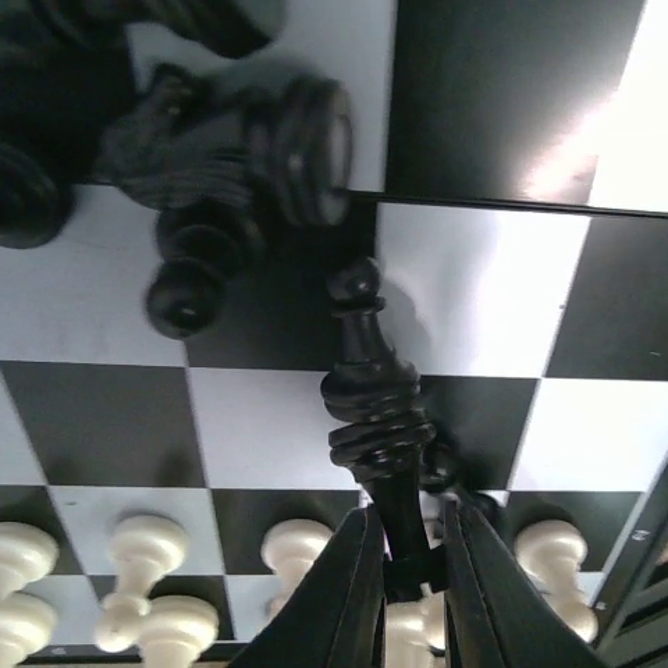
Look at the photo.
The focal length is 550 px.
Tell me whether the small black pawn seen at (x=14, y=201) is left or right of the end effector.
Left
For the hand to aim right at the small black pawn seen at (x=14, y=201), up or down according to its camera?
Up
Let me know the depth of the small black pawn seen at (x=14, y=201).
2.7 in
